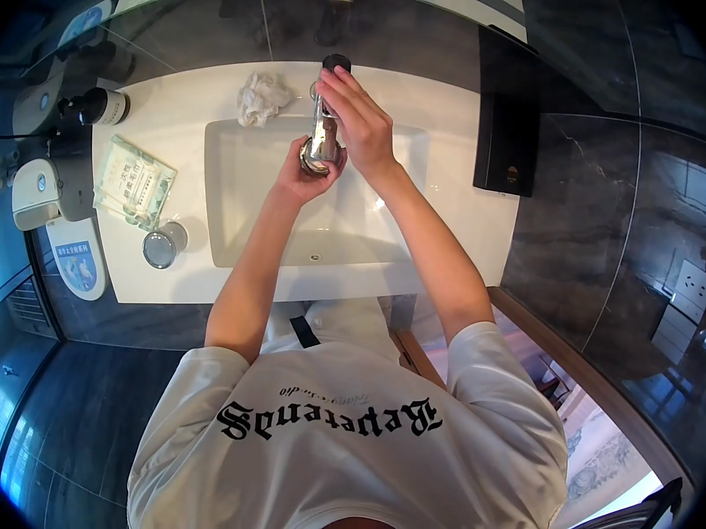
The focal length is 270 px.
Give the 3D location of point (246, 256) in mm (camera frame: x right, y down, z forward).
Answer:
(-158, -12, 379)

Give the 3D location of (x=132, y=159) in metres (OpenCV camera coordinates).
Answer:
(-0.465, -0.221, 0.397)

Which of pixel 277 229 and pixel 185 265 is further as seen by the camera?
pixel 185 265

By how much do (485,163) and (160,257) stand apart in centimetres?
72.7

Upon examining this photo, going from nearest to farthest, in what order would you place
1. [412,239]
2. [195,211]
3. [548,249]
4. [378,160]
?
1. [378,160]
2. [412,239]
3. [195,211]
4. [548,249]

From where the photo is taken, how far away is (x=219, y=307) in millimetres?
353

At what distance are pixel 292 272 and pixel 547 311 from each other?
0.641 meters

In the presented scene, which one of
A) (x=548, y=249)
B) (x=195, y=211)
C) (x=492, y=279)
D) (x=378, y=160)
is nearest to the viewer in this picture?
(x=378, y=160)

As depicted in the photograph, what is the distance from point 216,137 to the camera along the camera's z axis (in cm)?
48.7

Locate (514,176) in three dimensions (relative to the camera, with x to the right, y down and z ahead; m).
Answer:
(0.405, -0.220, 0.566)

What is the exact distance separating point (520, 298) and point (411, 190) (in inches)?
20.41

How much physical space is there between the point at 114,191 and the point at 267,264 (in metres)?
0.434

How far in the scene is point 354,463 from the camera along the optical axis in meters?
0.193

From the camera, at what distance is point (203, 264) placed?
0.542 m

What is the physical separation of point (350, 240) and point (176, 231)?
1.367 feet

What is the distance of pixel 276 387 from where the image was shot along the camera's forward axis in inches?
11.71

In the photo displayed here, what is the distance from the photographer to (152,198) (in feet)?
1.457

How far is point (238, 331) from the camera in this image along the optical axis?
34.0cm

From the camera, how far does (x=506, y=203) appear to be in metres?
0.651

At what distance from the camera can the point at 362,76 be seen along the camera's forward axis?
456 millimetres

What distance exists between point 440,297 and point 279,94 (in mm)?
447

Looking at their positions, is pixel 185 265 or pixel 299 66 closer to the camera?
pixel 299 66

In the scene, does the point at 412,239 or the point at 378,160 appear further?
the point at 412,239
